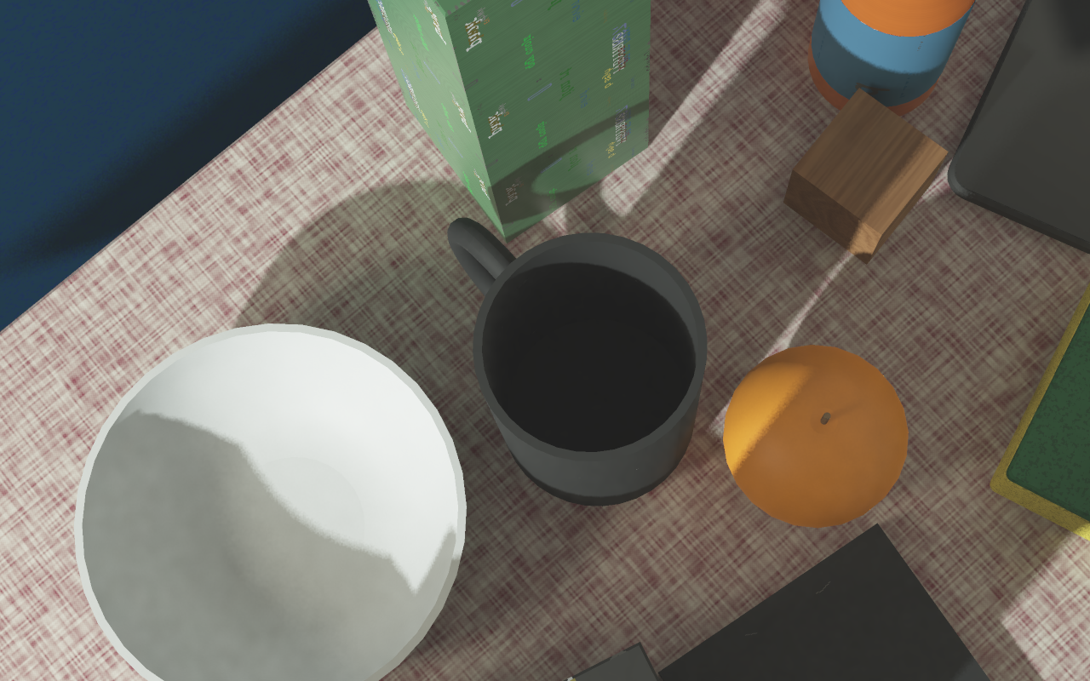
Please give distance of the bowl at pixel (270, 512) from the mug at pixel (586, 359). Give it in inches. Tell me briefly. 5.3 inches
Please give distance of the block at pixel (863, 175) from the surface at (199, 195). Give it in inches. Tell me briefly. 10.4 inches
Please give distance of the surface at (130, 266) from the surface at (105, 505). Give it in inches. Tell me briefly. 4.1 inches
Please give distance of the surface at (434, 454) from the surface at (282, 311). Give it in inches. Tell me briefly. 3.7 inches
